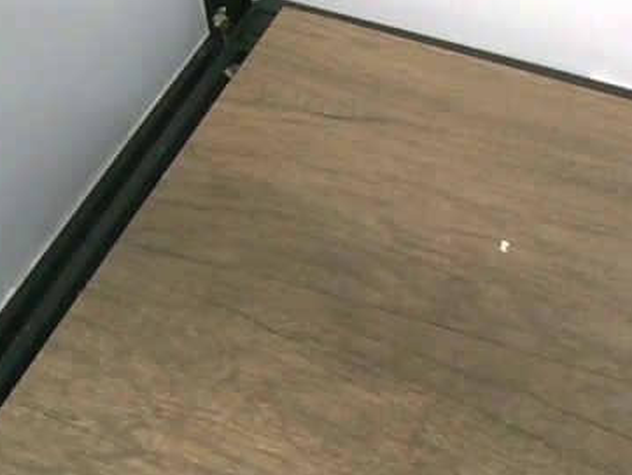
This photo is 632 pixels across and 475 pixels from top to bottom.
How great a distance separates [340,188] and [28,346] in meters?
0.198

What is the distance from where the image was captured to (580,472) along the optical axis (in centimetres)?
31.9

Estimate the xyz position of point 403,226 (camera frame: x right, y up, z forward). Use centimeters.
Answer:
(5.4, 0.6, 41.7)

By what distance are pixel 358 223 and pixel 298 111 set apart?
105mm

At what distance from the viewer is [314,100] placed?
48.6 cm

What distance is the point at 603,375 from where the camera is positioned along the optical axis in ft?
1.149

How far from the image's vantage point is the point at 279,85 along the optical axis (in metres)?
0.497

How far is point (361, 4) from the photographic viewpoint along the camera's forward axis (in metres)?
0.557

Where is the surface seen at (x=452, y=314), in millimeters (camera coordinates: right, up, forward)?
(77, -43, 378)

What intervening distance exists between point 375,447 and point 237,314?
107mm

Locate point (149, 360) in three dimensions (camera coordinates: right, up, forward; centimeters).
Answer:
(-8.6, -6.4, 36.9)

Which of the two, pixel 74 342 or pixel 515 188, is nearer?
pixel 74 342

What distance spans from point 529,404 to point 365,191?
0.549 feet

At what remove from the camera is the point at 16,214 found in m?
0.442

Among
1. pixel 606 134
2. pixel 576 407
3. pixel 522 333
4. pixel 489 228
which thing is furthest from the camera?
pixel 606 134

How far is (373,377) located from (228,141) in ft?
0.633

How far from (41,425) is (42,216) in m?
0.160

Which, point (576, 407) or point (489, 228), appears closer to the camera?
point (576, 407)

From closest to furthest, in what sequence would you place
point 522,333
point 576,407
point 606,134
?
point 576,407 → point 522,333 → point 606,134

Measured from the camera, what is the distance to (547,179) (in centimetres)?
43.7

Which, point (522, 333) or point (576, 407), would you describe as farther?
point (522, 333)

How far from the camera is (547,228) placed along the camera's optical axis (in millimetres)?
413

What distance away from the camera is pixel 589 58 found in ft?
1.656
